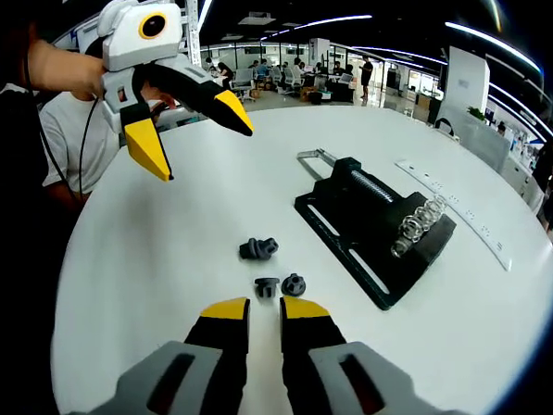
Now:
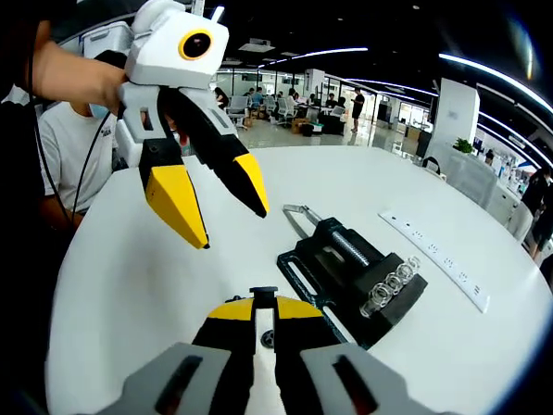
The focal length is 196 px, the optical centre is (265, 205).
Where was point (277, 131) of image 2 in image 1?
[285, 100]
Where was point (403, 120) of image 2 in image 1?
[413, 88]
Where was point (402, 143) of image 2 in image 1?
[413, 110]
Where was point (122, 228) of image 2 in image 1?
[130, 191]
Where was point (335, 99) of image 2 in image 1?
[342, 67]
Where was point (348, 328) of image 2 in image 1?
[378, 273]
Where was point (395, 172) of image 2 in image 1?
[409, 130]
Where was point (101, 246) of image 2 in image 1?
[108, 211]
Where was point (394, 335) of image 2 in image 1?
[425, 282]
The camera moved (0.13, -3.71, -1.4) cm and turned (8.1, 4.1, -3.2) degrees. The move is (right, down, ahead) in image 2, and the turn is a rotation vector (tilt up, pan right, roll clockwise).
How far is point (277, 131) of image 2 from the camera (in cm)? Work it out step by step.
Same point in image 1: (285, 100)
Lens distortion: too large to triangulate
Estimated depth ≈ 432.6 cm
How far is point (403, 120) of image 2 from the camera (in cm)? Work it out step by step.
Same point in image 1: (413, 88)
Lens distortion: too large to triangulate
Estimated depth ≈ 425.2 cm
